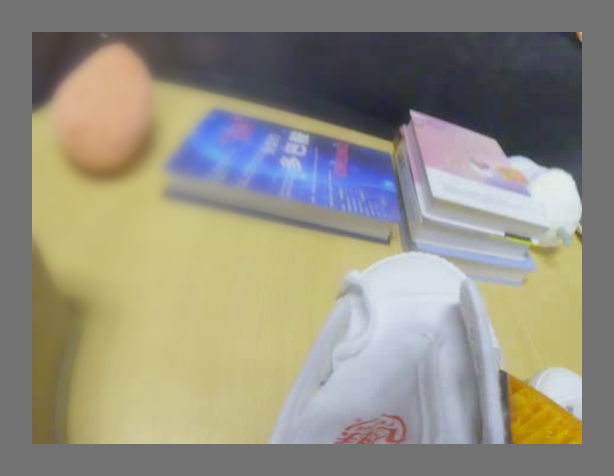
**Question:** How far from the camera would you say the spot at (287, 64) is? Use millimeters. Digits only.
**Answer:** 683

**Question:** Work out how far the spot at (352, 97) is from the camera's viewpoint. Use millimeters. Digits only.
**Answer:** 711

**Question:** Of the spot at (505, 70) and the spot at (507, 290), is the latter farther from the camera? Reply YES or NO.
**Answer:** NO

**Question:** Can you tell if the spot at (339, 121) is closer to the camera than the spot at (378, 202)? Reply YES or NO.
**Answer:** NO

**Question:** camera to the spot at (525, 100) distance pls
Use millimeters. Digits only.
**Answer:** 642

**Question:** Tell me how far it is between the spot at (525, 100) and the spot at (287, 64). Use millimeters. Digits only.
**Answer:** 483

